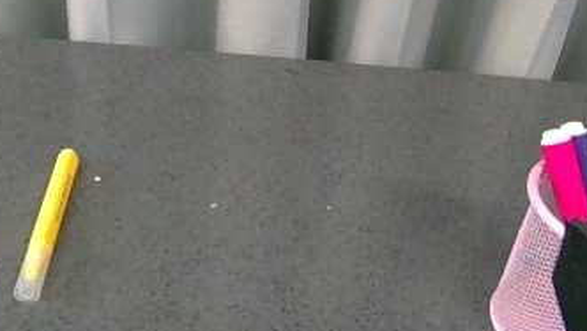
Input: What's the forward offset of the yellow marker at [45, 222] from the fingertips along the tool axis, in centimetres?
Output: 27.4 cm
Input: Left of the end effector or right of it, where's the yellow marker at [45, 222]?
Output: Left
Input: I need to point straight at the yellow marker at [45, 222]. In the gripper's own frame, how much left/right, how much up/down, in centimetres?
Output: Left 10.8 cm; down 22.4 cm
